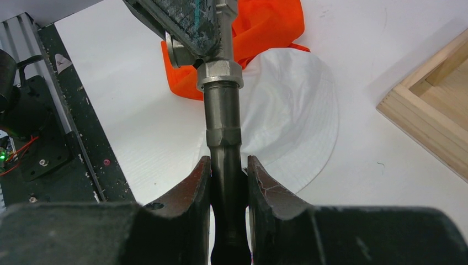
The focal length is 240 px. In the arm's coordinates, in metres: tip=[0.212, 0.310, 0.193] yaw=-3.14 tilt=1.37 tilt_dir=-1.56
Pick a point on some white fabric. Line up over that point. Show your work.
White fabric: at (288, 96)
Going straight down, the gripper lands at: (230, 160)
Error right in the image ≈ 0.063 m
Error up in the image ≈ 0.123 m
Image right, in the arm's axes = (cos(yaw), sin(yaw)) = (cos(-3.14), sin(-3.14)) = (-1.000, -0.002)
Image up, in the arm's axes = (-sin(yaw), cos(yaw)) = (0.002, -1.000)
Move = error right * image right + error up * image up = 0.063 * (-1.000, -0.002) + 0.123 * (0.002, -1.000) = (-0.063, -0.123) m
Target = tip + move = (0.212, 0.310) + (-0.063, -0.123) = (0.149, 0.187) m
Distance to move = sqrt((-0.063)^2 + (-0.123)^2) = 0.138 m
Lined up to begin with (within 0.02 m)? 0.138 >= 0.02, so no
